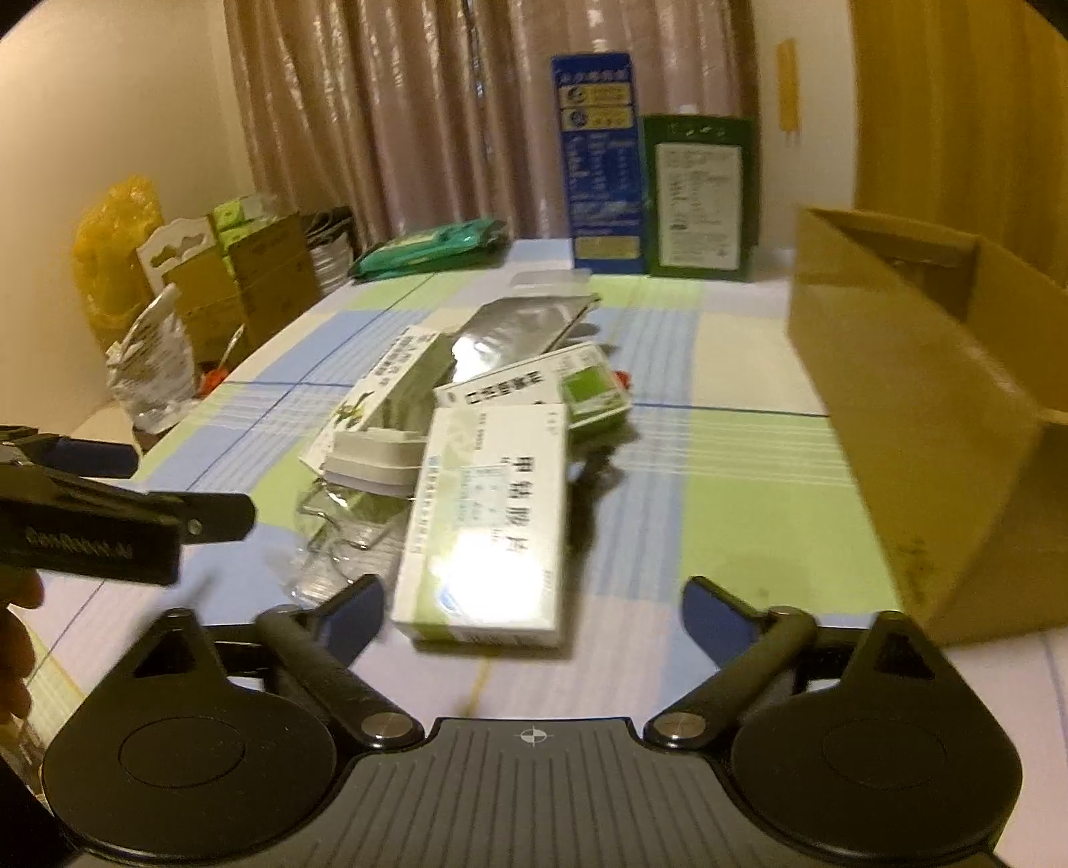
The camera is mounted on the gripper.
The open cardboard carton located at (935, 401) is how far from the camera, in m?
~0.165 m

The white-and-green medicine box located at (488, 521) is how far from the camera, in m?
~0.223 m

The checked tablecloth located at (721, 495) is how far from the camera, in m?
~0.275 m

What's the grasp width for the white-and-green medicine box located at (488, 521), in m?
~0.072 m

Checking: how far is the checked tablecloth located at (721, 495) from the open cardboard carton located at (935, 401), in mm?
~137 mm

